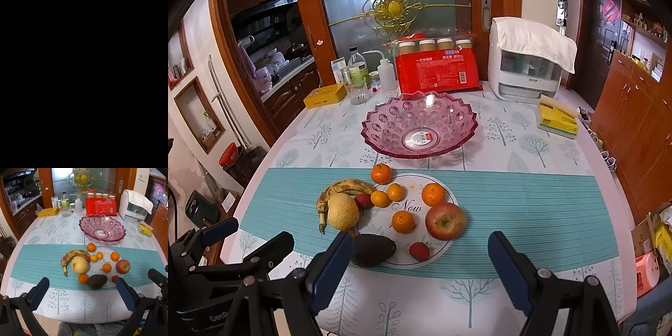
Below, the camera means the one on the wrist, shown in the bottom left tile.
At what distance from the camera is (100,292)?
279 mm

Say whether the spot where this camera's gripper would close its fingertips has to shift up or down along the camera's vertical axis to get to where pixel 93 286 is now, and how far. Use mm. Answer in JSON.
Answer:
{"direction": "down", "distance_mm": 75}

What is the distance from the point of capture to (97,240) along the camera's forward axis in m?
0.447

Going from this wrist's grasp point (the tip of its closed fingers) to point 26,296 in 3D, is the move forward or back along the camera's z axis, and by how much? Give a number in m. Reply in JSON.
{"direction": "back", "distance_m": 0.071}

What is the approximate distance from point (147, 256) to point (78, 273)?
45.2 cm

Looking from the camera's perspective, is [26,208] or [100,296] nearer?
[100,296]

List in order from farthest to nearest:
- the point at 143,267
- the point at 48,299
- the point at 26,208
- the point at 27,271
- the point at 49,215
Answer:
the point at 26,208
the point at 49,215
the point at 143,267
the point at 27,271
the point at 48,299

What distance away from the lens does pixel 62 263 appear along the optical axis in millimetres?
327

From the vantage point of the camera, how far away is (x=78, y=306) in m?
0.244

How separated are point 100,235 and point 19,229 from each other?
134.9 cm

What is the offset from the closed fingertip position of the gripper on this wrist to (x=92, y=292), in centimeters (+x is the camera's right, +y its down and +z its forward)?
(3.9, 11.4, 15.1)

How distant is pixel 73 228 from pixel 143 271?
50.1 centimetres

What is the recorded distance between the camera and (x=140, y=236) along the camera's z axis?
1.678 ft

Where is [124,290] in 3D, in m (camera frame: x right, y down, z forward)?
(0.051, 0.046, 0.080)

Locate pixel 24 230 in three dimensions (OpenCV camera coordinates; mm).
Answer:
(-1167, -439, 1189)

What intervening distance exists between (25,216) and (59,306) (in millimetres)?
1705

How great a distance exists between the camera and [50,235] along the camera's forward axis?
46.5cm

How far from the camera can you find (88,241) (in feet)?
1.440

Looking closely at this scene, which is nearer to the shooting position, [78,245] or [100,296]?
[100,296]

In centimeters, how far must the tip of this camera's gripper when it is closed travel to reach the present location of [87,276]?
20.1

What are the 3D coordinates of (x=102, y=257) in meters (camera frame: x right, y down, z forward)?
(0.085, 0.024, 0.358)

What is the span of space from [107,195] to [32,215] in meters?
1.643

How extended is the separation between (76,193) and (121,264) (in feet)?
2.512

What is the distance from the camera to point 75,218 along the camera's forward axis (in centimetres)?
59.2

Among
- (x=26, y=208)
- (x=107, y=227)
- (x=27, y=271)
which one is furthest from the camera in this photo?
(x=26, y=208)

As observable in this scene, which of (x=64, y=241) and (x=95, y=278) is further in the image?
(x=64, y=241)

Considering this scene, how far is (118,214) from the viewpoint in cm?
69.8
